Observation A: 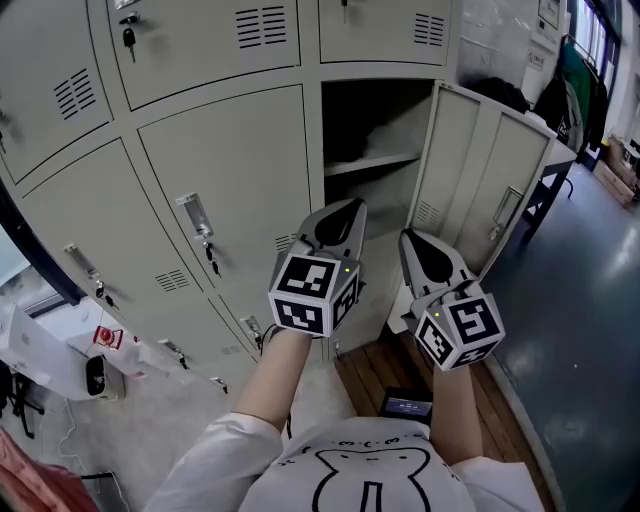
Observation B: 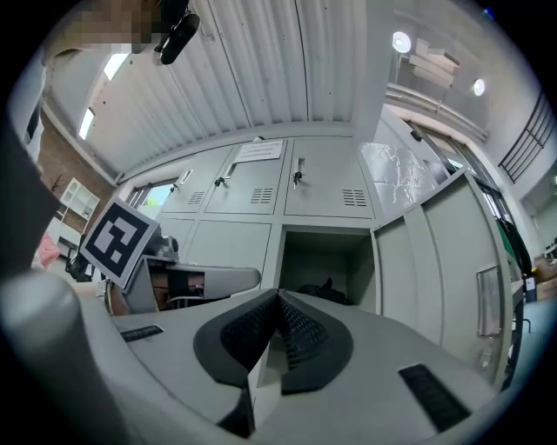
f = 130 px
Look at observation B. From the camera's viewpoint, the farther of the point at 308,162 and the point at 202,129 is the point at 202,129.
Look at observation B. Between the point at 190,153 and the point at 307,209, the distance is 210.9 cm.
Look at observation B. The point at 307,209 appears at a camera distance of 36.3 cm.
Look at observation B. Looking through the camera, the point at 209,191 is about 47.5 cm away.
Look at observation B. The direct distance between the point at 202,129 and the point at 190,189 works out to 161.4 cm.
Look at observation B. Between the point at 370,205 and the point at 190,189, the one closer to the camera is the point at 370,205.
